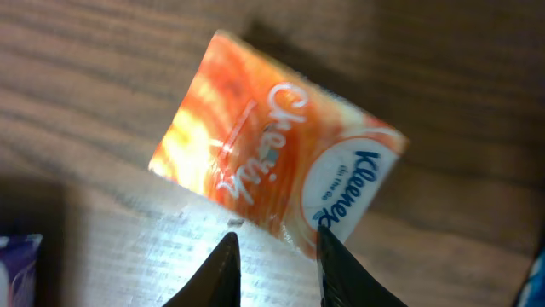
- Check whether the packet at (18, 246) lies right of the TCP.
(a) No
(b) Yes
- (a) No
